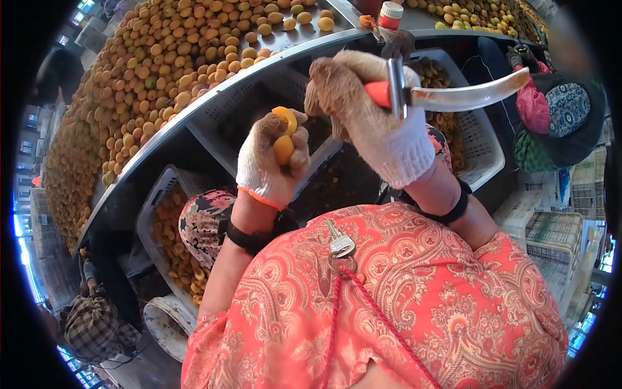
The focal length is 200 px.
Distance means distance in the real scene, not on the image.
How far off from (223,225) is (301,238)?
11.3 cm

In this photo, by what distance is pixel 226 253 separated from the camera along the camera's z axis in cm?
23.9

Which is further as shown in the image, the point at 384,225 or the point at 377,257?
the point at 384,225

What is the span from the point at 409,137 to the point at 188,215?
0.38m

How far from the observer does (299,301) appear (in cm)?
15.4

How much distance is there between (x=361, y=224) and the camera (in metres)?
0.21

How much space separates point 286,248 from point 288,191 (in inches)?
3.26

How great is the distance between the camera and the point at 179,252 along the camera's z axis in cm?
55.8

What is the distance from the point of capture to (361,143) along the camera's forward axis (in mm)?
131

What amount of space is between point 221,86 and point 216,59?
16.8 cm

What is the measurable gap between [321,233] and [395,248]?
0.285 feet

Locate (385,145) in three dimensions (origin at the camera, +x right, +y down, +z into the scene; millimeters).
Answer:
(45, -31, 126)

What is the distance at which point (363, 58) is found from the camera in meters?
0.11

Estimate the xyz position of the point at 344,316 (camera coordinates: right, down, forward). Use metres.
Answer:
(0.023, 0.106, 0.143)

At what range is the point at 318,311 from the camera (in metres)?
0.15

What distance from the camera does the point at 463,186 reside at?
17.2cm

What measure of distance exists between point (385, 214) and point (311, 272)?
0.331 feet

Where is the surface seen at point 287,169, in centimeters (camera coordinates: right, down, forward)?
(-4.0, -2.9, 25.7)

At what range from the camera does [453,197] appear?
0.16m
